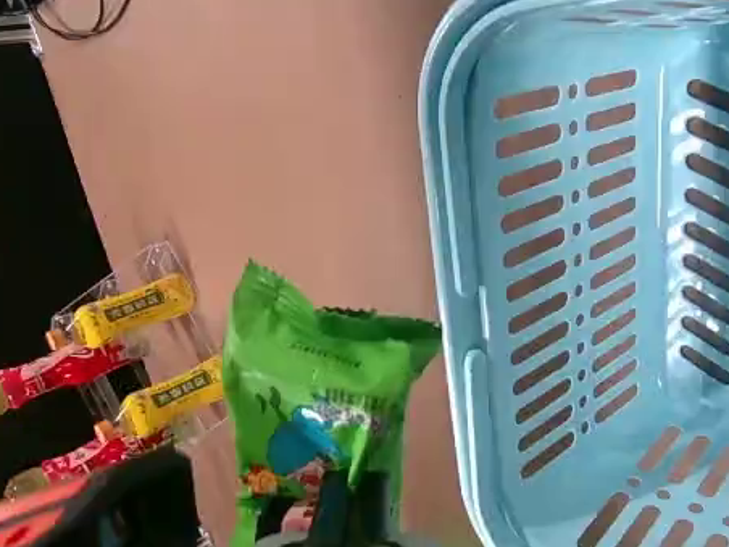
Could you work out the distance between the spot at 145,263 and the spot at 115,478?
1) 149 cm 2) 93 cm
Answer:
2
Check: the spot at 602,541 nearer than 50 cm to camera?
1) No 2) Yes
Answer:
2
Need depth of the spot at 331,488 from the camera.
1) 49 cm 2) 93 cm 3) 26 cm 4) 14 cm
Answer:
4
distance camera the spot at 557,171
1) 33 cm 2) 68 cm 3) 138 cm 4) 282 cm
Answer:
1
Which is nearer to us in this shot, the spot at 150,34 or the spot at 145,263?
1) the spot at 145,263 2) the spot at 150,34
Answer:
2
